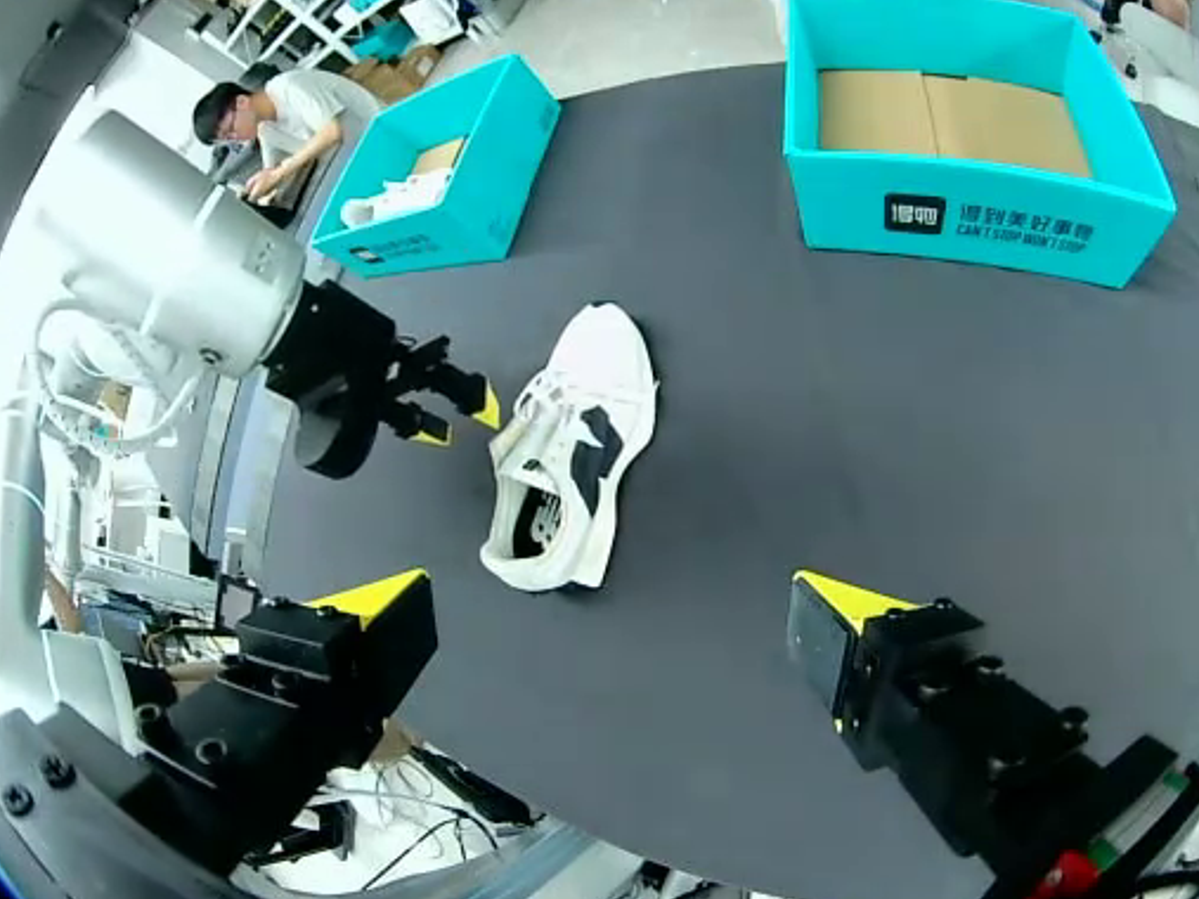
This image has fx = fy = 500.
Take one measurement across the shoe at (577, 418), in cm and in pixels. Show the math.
Actual size ≈ 28.2 cm
Endpoints: (521, 586), (616, 306)
Apparent size = √((616 - 521)² + (586 - 306)²) = 296 px
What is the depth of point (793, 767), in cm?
33.2
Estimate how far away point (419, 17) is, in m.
2.511
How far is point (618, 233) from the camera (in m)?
0.580
